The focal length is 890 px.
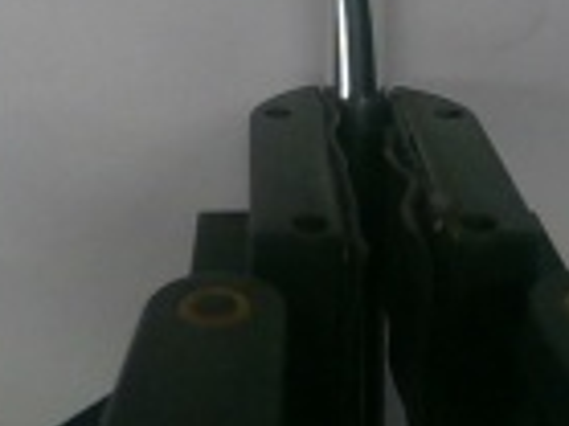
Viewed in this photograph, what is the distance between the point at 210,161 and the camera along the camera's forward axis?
112 millimetres

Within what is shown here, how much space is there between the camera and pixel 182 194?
11.4cm

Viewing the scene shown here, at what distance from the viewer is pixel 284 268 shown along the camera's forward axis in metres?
0.07

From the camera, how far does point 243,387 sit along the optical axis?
0.06 m

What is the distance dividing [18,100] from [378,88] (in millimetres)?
45

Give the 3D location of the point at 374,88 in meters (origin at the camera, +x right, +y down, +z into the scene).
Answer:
(0.010, -0.015, 0.102)

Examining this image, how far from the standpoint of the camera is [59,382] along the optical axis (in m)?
0.12

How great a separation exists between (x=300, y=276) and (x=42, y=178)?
51 millimetres

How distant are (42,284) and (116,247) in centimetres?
1.1

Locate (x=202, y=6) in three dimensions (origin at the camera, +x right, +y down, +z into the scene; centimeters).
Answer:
(-1.0, -2.6, 10.8)

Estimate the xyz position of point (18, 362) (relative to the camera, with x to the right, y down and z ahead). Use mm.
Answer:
(-35, 19, 119)

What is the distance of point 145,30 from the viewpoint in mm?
109

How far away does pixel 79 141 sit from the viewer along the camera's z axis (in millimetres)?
112

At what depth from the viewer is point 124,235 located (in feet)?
0.38

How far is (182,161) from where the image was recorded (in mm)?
113

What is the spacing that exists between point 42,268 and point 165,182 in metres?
0.02
